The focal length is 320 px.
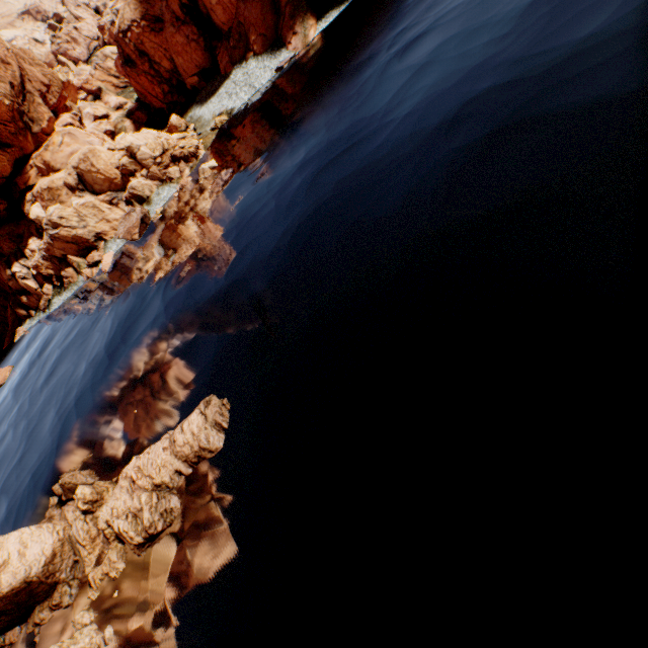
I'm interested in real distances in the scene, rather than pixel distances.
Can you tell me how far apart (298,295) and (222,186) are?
18.5 m

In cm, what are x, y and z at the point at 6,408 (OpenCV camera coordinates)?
(-2928, 780, 2989)

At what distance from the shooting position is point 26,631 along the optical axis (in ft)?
38.7

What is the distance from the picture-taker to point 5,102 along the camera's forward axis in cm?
3719

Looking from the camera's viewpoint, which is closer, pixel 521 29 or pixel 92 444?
pixel 521 29

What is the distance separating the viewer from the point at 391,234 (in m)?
11.4

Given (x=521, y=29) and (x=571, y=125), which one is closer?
(x=571, y=125)

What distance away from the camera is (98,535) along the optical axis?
11891mm

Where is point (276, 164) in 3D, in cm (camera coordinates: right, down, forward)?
(-317, -1072, 2178)

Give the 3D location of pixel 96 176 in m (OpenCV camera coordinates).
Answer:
(-26.31, -17.05, 37.50)

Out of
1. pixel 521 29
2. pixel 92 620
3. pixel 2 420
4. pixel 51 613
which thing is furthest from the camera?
pixel 2 420

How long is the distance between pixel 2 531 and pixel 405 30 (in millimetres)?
37295

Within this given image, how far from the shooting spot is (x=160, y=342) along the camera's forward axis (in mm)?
17828

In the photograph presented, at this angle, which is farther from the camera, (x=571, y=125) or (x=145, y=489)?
(x=145, y=489)

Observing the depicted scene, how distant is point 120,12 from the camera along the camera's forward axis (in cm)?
5075

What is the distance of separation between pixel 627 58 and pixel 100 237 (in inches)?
1850

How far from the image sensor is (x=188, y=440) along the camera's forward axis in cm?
1116

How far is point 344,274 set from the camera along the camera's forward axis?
1177cm

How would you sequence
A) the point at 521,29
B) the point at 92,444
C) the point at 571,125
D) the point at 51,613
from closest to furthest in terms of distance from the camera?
the point at 571,125 < the point at 51,613 < the point at 521,29 < the point at 92,444

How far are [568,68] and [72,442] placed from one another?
27.4 meters

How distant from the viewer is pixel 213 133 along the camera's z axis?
40.0m

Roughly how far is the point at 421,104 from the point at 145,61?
60.8 m

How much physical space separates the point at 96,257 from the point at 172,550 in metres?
38.8
